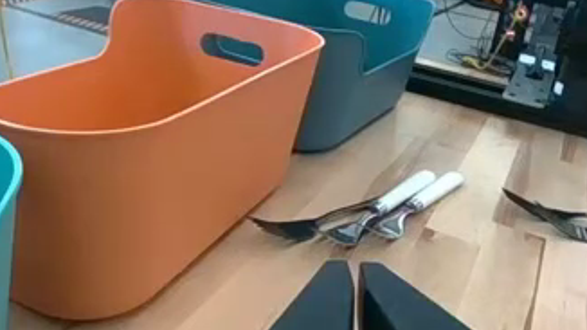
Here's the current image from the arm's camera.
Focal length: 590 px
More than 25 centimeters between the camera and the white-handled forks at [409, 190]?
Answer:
yes
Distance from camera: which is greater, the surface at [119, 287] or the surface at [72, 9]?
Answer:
the surface at [72, 9]
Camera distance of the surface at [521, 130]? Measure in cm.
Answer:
66.4 centimeters
